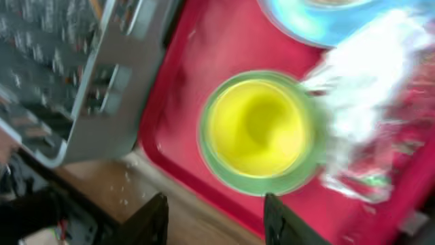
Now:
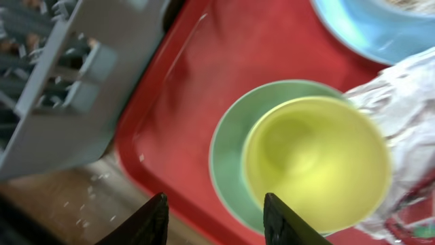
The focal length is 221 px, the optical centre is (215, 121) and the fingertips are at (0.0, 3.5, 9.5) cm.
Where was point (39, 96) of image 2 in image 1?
[84, 107]
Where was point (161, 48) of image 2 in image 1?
[164, 62]
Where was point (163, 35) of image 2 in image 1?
[164, 51]
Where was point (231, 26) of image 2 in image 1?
[214, 37]
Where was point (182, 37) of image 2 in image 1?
[178, 51]
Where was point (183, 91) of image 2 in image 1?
[183, 93]
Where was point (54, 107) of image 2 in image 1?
[94, 113]
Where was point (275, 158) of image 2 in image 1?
[256, 134]
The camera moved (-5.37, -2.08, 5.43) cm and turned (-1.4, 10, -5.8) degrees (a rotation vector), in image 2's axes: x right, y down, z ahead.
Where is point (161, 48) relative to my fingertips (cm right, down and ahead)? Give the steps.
Match in image 1: (164, 62)
Lens distortion: small
Without the rotation = (164, 62) rotated by (1.4, -10, 5.8) degrees = (128, 45)
Shift in x = 128 - 161 = -33 px
Pixels from centre = 128 - 215 = -87 px
Depth = (focal length * move right - pixels from centre * move ahead) / shift = (221 * (-5.37) - (-87) * 5.43) / (-33) = (-1186.77 - (-472.41)) / (-33) = -714.36 / (-33) = 21.6 cm
Right of the camera = (x - centre x) * depth / focal length = (161 - 215) * 21.6 / 221 = -5.3 cm
Down from the camera = (y - centre y) * depth / focal length = (48 - 121) * 21.6 / 221 = -7.1 cm
Offset = (right, down, depth) - fingertips = (-5.3, -7.1, 21.6) - (0.0, 3.5, 9.5) = (-5.3, -10.6, 12.1) cm
Between the fingers? no
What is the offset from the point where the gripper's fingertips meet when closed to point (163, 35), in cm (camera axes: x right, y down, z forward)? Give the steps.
Match in image 1: (164, 51)
Lens distortion: small
Without the rotation = (164, 51) rotated by (1.4, -10, 5.8) degrees = (129, 34)
Shift in x = 129 - 163 = -34 px
Pixels from centre = 129 - 215 = -86 px
Depth = (focal length * move right - pixels from centre * move ahead) / shift = (221 * (-5.37) - (-86) * 5.43) / (-34) = (-1186.77 - (-466.98)) / (-34) = -719.79 / (-34) = 21.2 cm
Right of the camera = (x - centre x) * depth / focal length = (163 - 215) * 21.2 / 221 = -5.0 cm
Down from the camera = (y - centre y) * depth / focal length = (35 - 121) * 21.2 / 221 = -8.2 cm
Offset = (right, down, depth) - fingertips = (-5.0, -8.2, 21.2) - (0.0, 3.5, 9.5) = (-5.0, -11.7, 11.7) cm
Between the fingers? no
